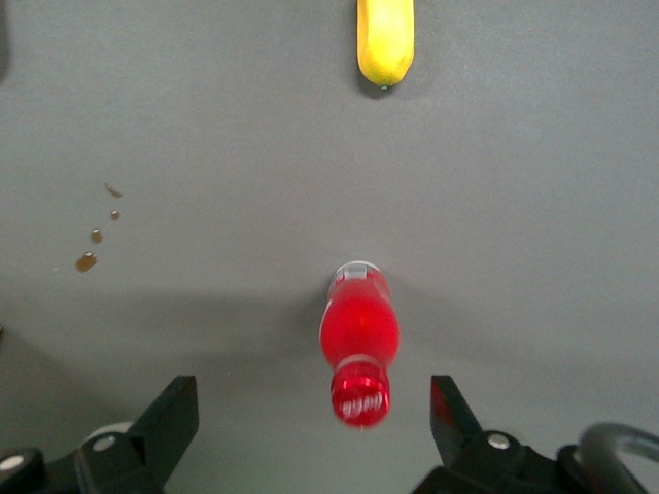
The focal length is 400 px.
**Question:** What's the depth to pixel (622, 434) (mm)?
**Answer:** About 364 mm from the camera.

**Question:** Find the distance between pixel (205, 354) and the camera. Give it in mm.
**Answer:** Approximately 381 mm.

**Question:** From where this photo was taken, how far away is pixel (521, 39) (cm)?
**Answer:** Estimated at 32.4 cm.

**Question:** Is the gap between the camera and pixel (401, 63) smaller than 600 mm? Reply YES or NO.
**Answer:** YES

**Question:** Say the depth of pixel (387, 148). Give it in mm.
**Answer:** I'd say 342 mm.

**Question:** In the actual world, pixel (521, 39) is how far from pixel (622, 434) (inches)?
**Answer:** About 14.4 in.

